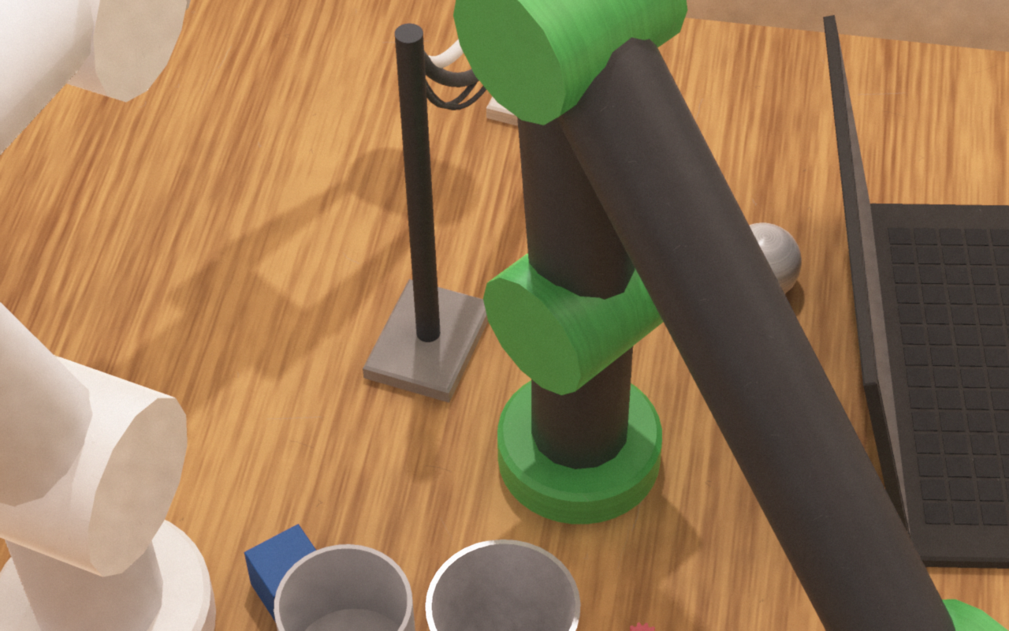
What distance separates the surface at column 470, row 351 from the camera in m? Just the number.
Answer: 1.4
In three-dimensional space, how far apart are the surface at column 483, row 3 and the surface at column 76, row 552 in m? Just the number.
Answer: 0.4
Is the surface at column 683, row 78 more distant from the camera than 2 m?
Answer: No
